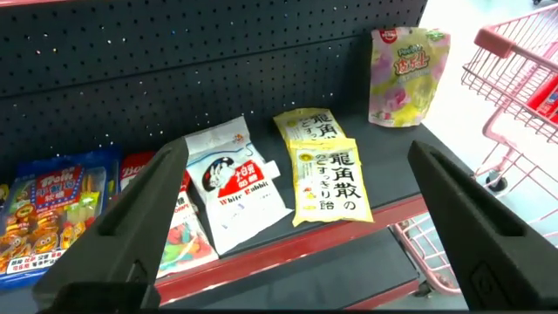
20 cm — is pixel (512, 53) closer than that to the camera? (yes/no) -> No.
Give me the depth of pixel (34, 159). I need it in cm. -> About 52.7 cm from the camera.
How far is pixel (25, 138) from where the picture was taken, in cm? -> Roughly 49.7 cm.
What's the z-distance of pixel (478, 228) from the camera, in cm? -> Roughly 8.5 cm.
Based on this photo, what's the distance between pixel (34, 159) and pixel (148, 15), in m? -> That's roughly 0.346 m.
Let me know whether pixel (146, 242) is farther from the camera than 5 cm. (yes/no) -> Yes.
